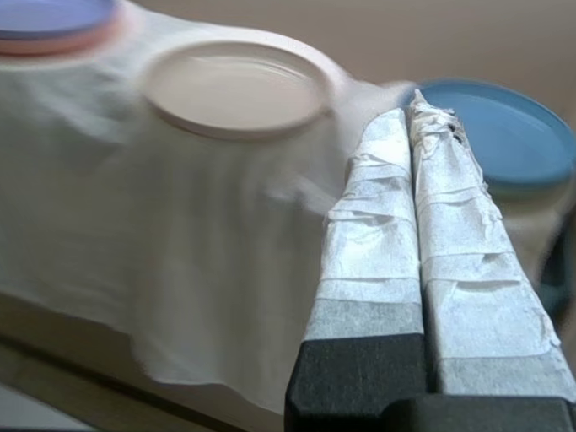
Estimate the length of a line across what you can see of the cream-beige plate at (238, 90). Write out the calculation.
True size ≈ 20.0 cm
Opposite edges: (142, 90), (331, 90)
Apparent size = 331 - 142 = 189 px
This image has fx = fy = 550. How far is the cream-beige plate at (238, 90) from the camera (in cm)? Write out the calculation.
Distance from the camera = focal length × true size / apparent size = 550 × 20.0 / 189 = 58.2 cm
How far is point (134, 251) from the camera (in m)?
0.560
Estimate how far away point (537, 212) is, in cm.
51.3
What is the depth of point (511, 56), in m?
0.720
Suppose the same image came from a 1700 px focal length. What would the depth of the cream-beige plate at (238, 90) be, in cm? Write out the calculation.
Distance from the camera = focal length × true size / apparent size = 1700 × 20.0 / 189 = 179.9 cm
